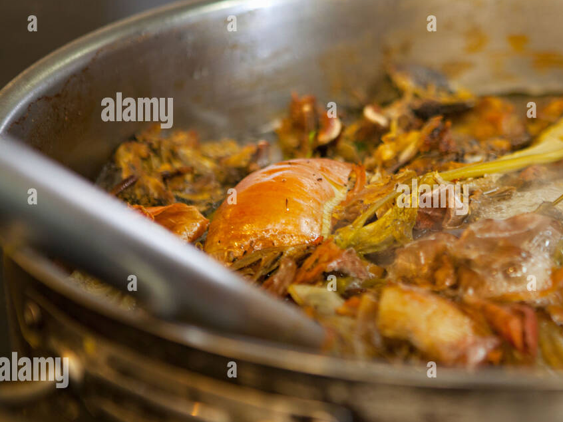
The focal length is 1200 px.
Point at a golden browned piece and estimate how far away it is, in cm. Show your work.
Position in the image: (279, 209)
Edges: (204, 247), (351, 171)
Size in pixels = √((351 − 204)² + (247 − 171)²) = 165 px
Actual size ≈ 8.0 cm
Distance = focal length × actual size / size in pixels = 1200 × 8.0 / 165 = 58.2 cm
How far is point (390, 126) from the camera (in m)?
0.69
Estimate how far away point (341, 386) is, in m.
0.41
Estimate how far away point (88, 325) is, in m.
0.44
